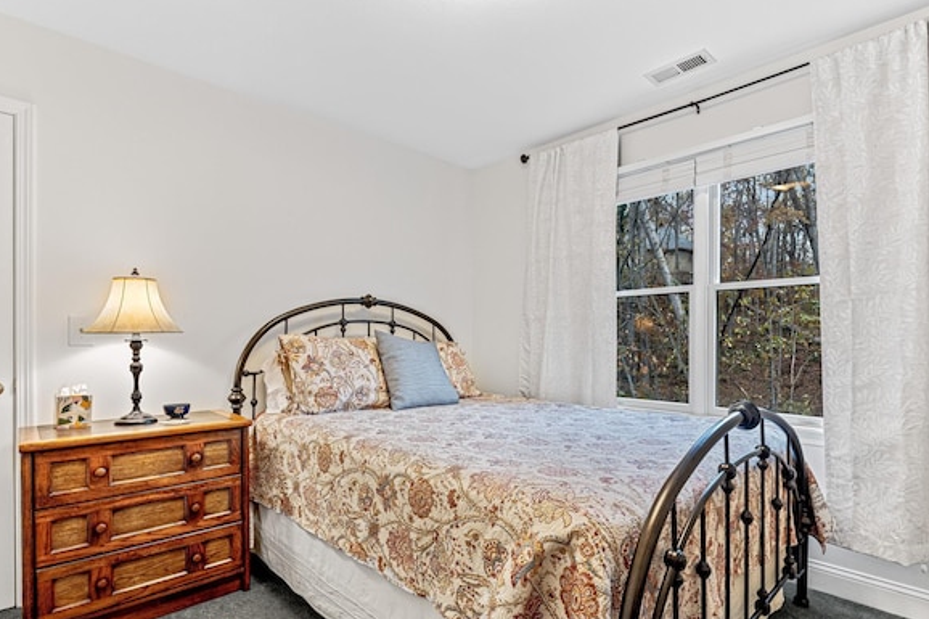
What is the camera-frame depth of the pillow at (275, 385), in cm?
275.0
